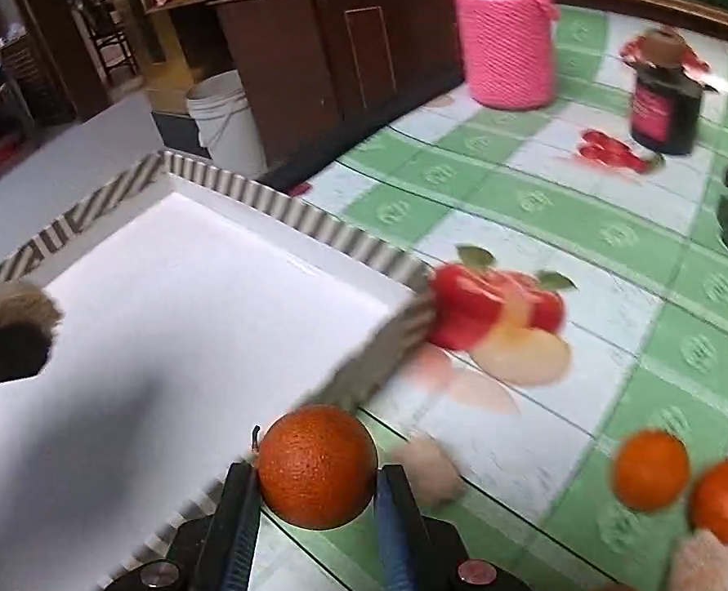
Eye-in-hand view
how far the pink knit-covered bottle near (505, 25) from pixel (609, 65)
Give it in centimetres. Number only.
16.8
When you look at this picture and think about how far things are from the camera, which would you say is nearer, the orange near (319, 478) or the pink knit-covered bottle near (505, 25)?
orange
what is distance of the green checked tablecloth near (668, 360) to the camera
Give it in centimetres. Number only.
20.2
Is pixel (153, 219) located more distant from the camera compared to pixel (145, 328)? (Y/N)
Y
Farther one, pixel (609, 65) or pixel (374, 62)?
pixel (374, 62)
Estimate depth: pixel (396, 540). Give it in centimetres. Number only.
8.9
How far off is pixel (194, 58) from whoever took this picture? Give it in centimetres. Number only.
179.3
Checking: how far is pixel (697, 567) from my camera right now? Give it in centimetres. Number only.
12.3
